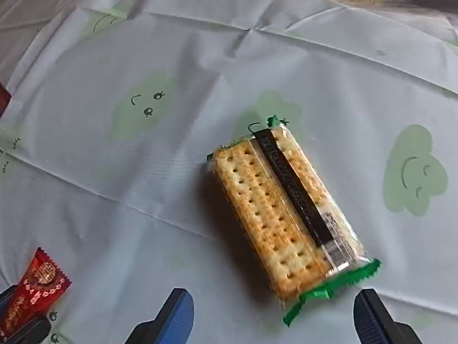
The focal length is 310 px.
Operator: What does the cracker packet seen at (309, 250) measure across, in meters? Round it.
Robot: roughly 0.05 m
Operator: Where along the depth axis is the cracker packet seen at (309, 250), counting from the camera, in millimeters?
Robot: 150 mm from the camera.
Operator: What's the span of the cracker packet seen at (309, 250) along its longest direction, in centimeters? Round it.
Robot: About 10 cm, I think.
